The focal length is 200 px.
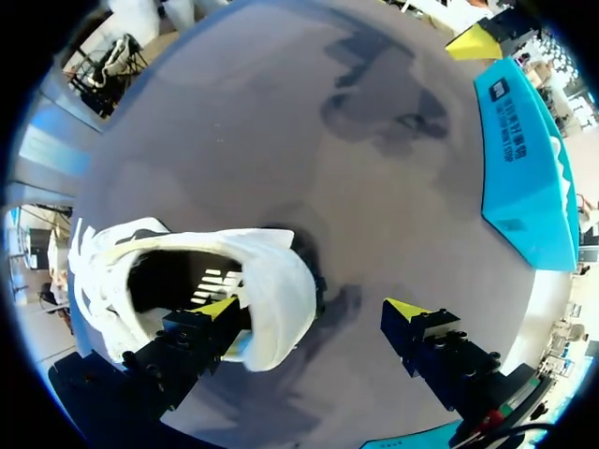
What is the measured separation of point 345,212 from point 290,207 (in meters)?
0.053

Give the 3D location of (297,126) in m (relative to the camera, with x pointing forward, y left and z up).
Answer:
(0.189, 0.017, 0.110)

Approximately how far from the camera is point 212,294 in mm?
131

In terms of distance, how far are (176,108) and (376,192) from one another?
27.5cm

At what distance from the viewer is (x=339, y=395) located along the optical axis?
6.89 inches

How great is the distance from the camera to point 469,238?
0.202 m

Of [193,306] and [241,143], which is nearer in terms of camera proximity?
[193,306]

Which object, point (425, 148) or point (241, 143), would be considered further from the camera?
point (425, 148)

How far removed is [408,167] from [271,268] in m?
0.192

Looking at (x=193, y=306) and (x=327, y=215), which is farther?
(x=327, y=215)

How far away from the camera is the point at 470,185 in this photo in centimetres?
20.8

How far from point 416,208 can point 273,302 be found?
0.187 meters

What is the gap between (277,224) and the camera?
7.13 inches

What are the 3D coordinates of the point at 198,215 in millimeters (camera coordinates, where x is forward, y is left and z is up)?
(174, 114, 14)

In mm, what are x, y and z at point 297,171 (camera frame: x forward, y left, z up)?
(186, 15, 57)

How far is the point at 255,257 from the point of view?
0.089 meters

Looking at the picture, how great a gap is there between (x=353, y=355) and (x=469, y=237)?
0.689ft

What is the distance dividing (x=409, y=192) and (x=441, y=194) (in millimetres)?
50

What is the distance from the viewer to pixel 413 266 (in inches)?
7.54

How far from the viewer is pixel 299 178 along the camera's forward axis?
0.185m

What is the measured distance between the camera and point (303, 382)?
0.173 meters
